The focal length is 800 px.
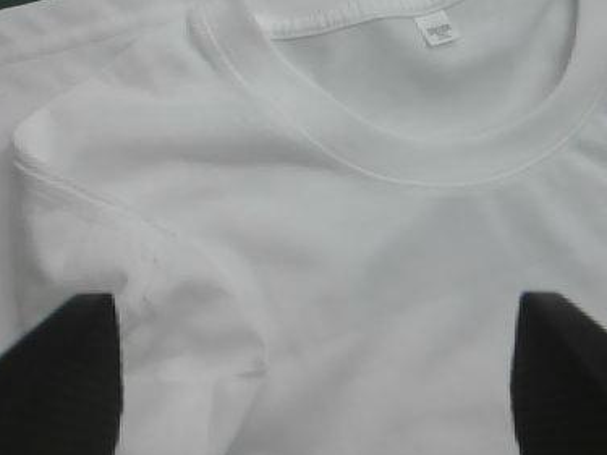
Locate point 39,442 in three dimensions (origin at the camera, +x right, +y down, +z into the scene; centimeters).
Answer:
(-2.9, 2.3, 9.3)

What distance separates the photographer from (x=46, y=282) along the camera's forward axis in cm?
30.7

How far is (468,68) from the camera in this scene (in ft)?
1.112

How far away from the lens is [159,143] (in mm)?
319

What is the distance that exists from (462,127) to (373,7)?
6.4 cm

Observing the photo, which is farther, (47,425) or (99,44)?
(99,44)

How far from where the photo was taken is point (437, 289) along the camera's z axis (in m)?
0.325

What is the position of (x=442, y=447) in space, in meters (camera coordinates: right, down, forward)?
(0.053, 0.083, 0.316)

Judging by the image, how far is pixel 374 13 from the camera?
1.106 feet

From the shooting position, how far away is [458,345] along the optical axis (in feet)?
1.057

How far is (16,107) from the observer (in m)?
0.315

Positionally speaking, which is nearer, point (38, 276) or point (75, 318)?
point (75, 318)

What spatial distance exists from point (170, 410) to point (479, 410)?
0.118 m

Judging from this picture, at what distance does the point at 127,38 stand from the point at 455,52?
0.456ft

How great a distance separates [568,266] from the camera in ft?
1.089

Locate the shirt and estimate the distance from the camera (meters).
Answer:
[452,274], 0.326 meters

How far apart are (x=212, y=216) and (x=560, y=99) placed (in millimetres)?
158
